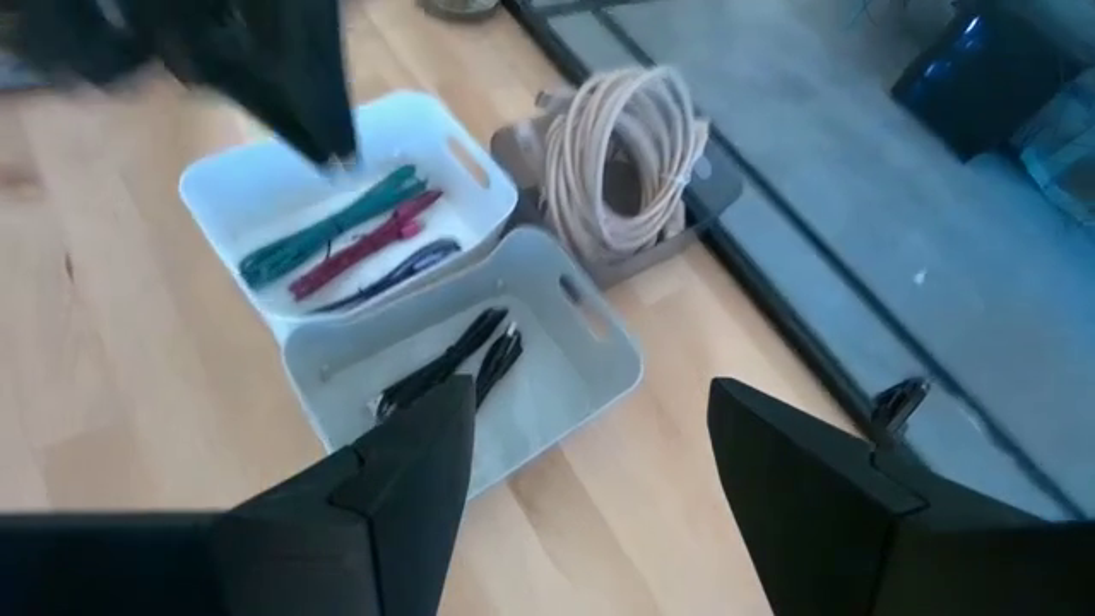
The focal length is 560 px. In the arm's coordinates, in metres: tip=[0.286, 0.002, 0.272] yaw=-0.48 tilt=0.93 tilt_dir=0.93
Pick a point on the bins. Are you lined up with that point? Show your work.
Bins: at (541, 380)
Going straight down, the gripper lands at: (463, 570)
Offset right in the image ≈ 0.048 m
Offset up in the image ≈ 0.135 m
Image right, in the arm's axes = (cos(yaw), sin(yaw)) = (cos(-0.48), sin(-0.48)) = (0.887, -0.462)
Image up, in the arm's axes = (-sin(yaw), cos(yaw)) = (0.462, 0.887)
Move = offset right × image right + offset up × image up = 0.048 × (0.887, -0.462) + 0.135 × (0.462, 0.887) = (0.105, 0.098) m
Target = tip + move = (0.286, 0.002) + (0.105, 0.098) = (0.391, 0.100) m
Distance to move = √(0.105² + 0.098²) = 0.144 m
Lined up (within 0.02 m)? 0.144 ≥ 0.02, so no
